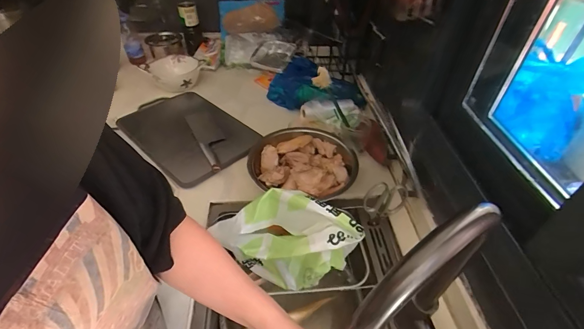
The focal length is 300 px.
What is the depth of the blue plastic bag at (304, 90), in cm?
101.5
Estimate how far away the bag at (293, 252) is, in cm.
61.8
